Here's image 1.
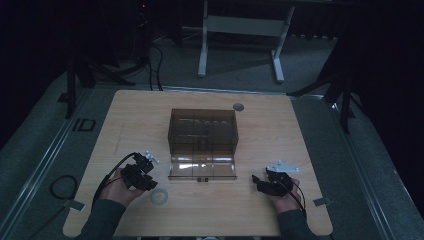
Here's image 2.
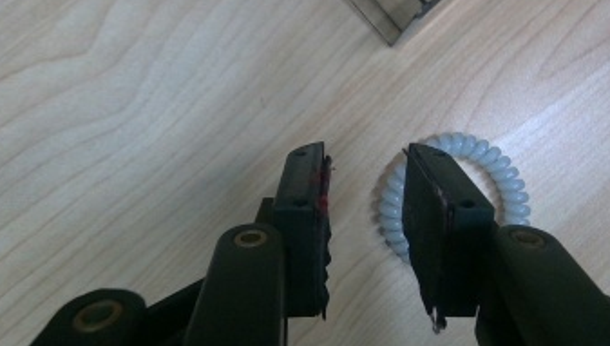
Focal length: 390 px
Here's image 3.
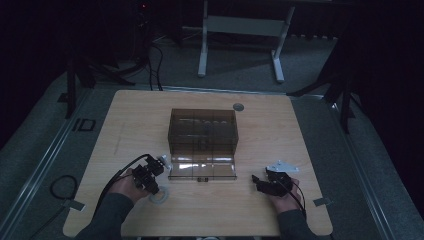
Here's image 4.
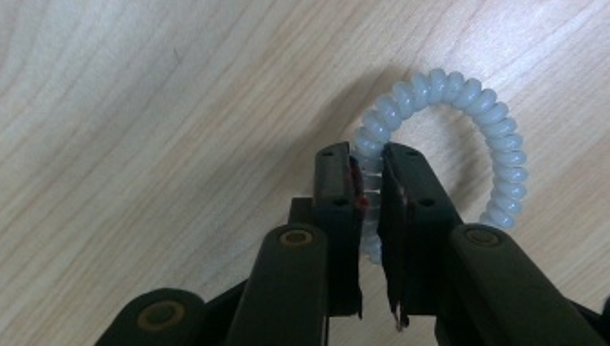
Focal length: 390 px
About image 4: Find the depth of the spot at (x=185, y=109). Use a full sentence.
The spot at (x=185, y=109) is at a depth of 11.5 centimetres.
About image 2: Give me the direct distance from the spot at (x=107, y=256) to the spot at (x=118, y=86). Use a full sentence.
The distance of the spot at (x=107, y=256) from the spot at (x=118, y=86) is about 6.2 centimetres.
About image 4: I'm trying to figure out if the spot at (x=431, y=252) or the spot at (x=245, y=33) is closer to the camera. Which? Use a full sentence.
The nearer to the camera, of the spot at (x=431, y=252) and the spot at (x=245, y=33), is the spot at (x=431, y=252).
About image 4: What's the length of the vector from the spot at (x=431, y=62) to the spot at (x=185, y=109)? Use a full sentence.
From the spot at (x=431, y=62) to the spot at (x=185, y=109) it is 7.2 centimetres.
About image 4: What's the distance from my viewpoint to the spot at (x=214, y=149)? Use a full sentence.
The spot at (x=214, y=149) is at a depth of 11.8 centimetres.
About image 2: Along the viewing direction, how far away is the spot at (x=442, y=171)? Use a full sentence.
In camera coordinates, the spot at (x=442, y=171) has a depth of 8.6 centimetres.
